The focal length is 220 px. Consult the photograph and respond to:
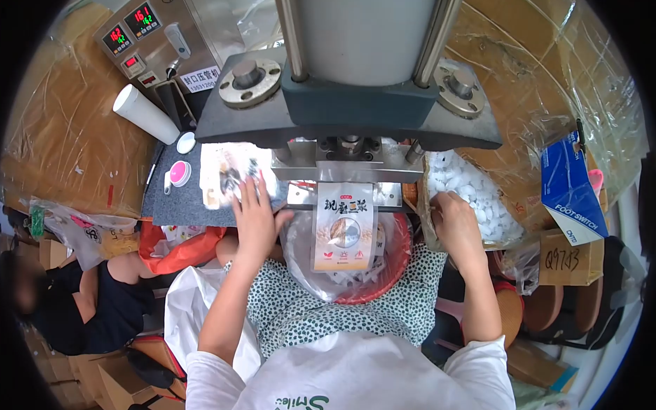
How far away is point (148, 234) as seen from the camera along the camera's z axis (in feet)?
1.743

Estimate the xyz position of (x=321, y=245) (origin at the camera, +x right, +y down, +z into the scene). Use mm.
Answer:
(-10, 63, 334)

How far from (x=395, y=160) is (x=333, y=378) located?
0.959 ft

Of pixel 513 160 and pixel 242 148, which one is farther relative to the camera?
pixel 242 148

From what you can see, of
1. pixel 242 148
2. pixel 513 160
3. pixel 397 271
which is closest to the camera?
pixel 513 160

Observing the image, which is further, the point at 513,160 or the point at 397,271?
the point at 397,271

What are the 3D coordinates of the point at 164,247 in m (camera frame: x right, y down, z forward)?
(-0.565, 0.145, 0.575)

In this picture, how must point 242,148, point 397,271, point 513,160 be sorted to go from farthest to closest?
point 397,271
point 242,148
point 513,160

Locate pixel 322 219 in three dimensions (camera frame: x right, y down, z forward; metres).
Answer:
(-0.009, 0.022, 0.339)

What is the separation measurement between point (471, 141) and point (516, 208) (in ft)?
0.810

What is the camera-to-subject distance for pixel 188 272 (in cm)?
45.5

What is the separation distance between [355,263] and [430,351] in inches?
38.21

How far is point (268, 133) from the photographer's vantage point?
0.476 ft

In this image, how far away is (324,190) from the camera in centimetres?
34.9

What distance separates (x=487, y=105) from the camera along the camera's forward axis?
0.136 meters

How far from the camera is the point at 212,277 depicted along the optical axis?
534 mm

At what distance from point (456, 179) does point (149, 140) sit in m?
0.700

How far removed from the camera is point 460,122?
0.431 ft

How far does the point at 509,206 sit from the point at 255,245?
17.27 inches

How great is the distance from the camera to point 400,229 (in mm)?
573

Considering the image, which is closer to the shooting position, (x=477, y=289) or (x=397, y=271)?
(x=477, y=289)

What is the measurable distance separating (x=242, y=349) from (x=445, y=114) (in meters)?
0.658

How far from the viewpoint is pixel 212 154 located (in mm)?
401
